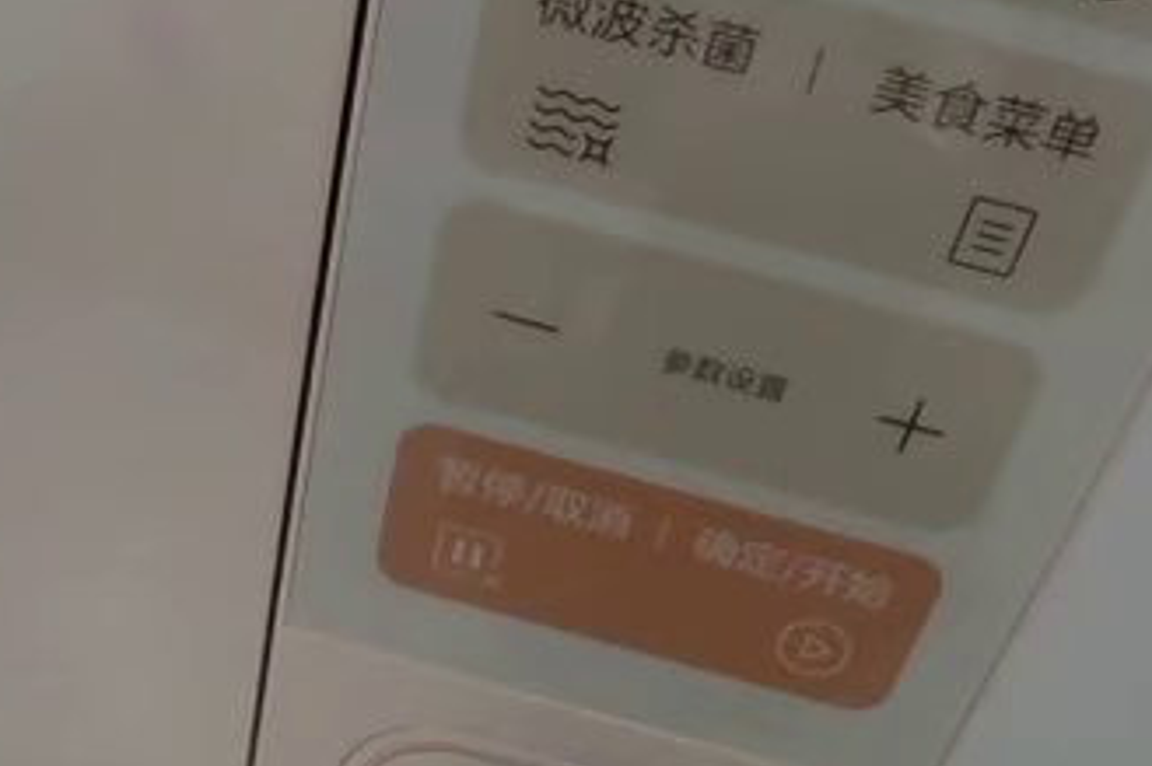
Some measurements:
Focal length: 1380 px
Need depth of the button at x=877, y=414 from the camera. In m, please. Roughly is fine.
Somewhere near 0.13 m.
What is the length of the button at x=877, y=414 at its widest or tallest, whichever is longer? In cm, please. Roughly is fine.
6 cm end to end.
